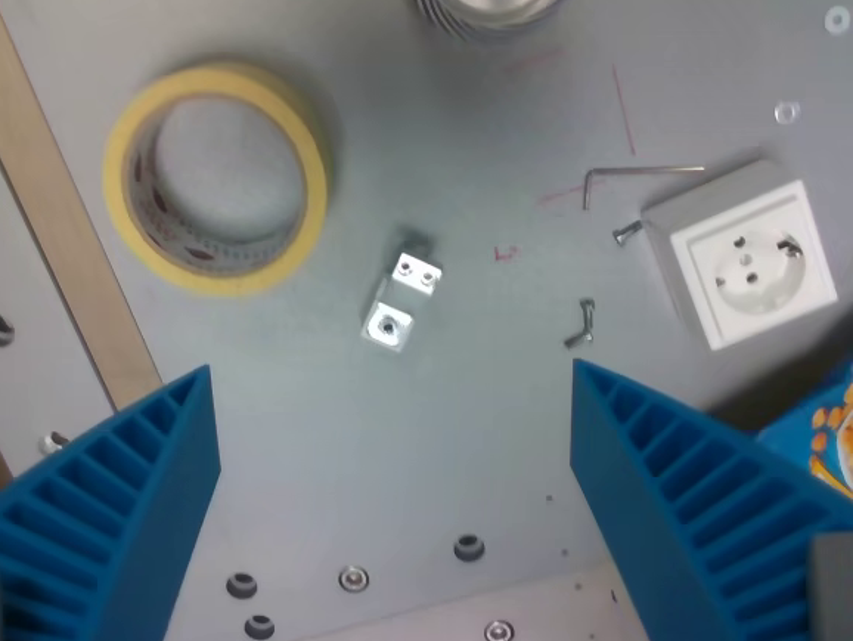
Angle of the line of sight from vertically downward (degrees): 20
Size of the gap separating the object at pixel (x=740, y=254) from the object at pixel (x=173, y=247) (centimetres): 16
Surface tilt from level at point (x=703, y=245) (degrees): 5
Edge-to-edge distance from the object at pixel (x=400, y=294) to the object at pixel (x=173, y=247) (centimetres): 4
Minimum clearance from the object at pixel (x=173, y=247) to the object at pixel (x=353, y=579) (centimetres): 19
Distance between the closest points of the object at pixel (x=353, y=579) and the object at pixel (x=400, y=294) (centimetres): 15
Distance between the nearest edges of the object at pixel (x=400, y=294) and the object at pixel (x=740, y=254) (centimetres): 10
